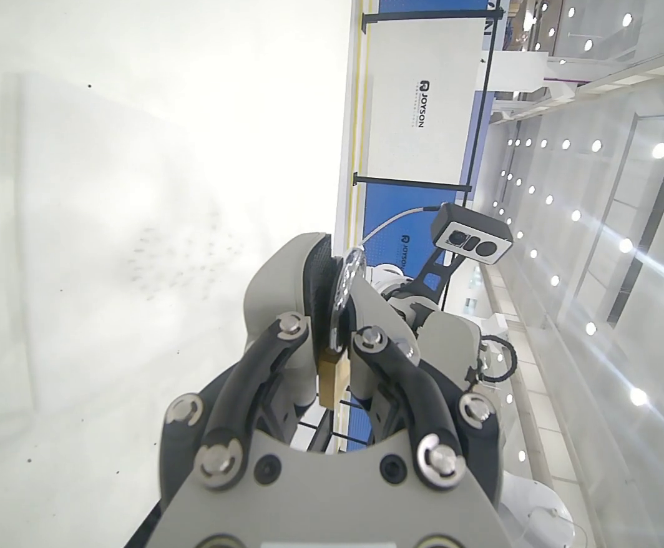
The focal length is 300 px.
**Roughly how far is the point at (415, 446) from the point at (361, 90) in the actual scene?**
10.5 feet

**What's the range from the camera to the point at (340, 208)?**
10.3 feet

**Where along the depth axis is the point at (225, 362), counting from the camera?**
1.3 feet

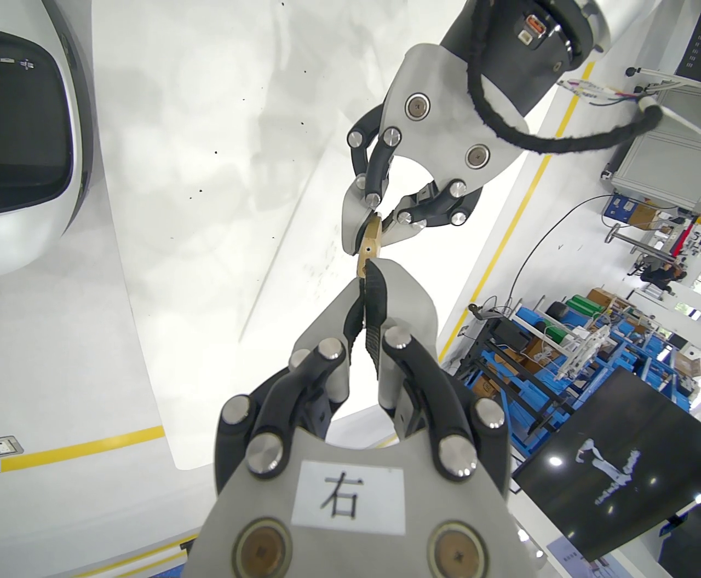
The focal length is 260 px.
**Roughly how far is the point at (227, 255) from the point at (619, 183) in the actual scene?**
11.5 feet

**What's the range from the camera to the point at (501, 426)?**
0.2 feet

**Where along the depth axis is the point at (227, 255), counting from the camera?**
1.0 feet

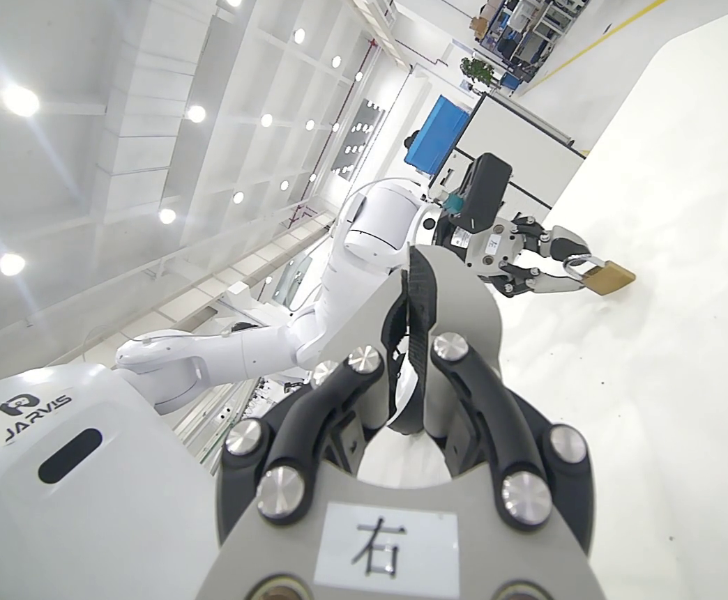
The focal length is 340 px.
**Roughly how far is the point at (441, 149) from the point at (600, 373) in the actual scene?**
8.3 feet

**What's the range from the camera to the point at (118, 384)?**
1.5 feet

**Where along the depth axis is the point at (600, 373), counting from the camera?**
1.0 feet

